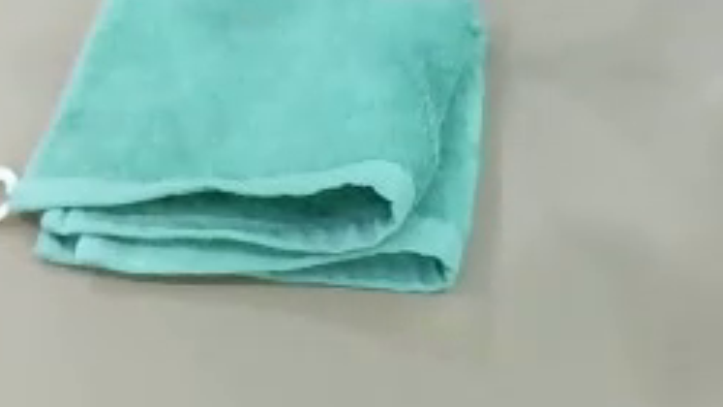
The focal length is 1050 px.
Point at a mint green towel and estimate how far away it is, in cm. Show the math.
Pixel: (254, 126)
Edges: (58, 119), (481, 143)
Size in the image = sqrt((481 - 58)**2 + (143 - 119)**2) = 424 px
Physical size ~ 19.1 cm
Distance from the camera = focal length * physical size / size in the image = 1050 * 19.1 / 424 = 47.3 cm
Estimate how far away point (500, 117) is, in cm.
47.4
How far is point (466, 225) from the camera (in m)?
0.429
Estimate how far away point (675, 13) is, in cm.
51.8
